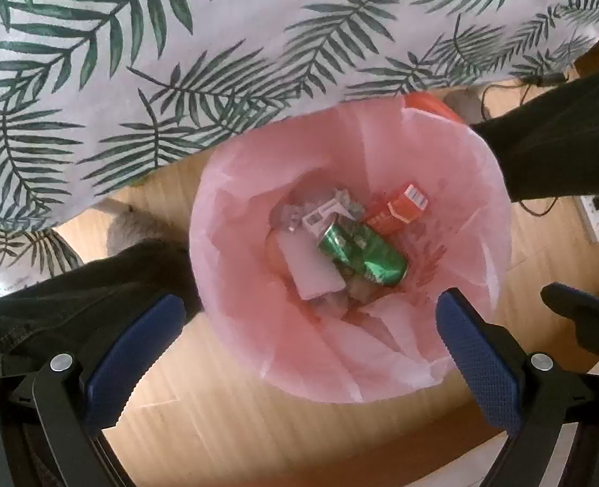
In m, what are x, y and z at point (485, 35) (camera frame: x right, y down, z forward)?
(0.144, -0.154, 0.186)

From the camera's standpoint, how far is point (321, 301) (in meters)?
0.454

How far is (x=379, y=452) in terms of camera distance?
52.4 centimetres

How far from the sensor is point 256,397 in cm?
54.5

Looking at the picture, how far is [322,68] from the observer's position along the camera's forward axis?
0.191 metres

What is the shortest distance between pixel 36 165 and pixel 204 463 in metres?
0.620

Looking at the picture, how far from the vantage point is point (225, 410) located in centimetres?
54.4

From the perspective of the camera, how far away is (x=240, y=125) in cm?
22.2

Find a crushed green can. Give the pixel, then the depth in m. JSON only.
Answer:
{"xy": [361, 254], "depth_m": 0.459}

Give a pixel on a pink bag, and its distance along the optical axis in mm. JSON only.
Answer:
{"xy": [224, 230], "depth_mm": 296}

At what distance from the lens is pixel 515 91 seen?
548mm

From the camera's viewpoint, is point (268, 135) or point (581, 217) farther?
point (581, 217)

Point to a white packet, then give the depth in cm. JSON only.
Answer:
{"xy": [312, 273], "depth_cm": 46.1}

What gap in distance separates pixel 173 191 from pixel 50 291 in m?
0.376

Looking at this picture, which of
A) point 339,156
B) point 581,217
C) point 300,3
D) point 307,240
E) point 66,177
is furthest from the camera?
point 581,217

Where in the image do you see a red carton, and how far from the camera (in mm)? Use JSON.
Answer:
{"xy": [396, 211], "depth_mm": 417}

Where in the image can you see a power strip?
(596, 219)

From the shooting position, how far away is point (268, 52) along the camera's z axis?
0.159m

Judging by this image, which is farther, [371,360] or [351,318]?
[351,318]

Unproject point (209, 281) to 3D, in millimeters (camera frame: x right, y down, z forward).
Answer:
(-76, 34, 275)

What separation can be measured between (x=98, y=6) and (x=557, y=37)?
1.237ft

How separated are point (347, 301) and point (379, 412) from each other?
0.815 feet
